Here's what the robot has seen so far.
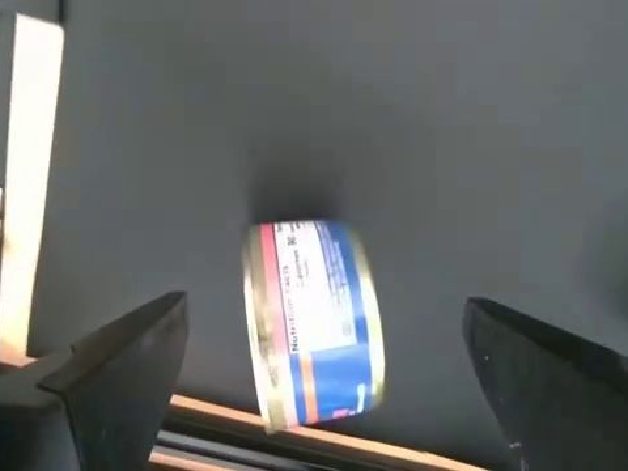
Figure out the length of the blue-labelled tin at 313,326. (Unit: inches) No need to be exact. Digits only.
3
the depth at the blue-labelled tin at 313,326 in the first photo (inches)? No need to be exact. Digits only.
5
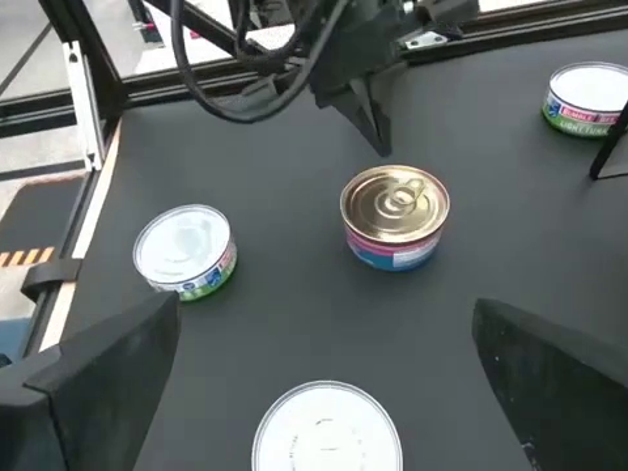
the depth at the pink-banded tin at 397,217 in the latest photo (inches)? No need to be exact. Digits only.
13
